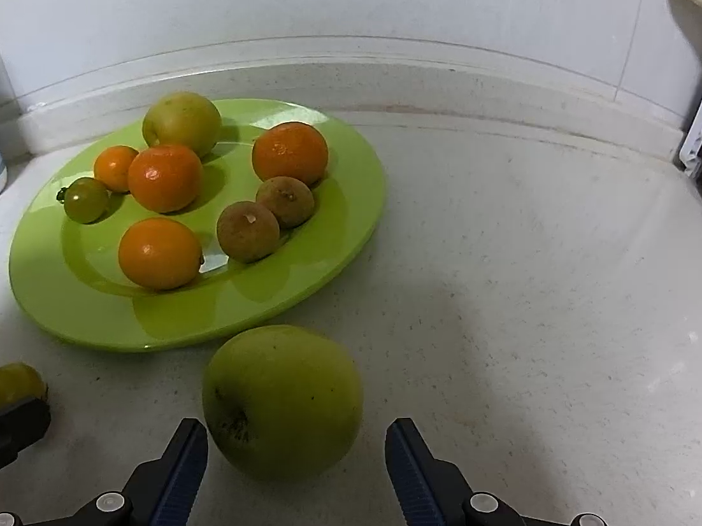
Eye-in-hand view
Can the hand, opened 110 millimetres, get around the big green apple at <281, 392>?

yes

the depth at the big green apple at <281, 392>? [mm]

100

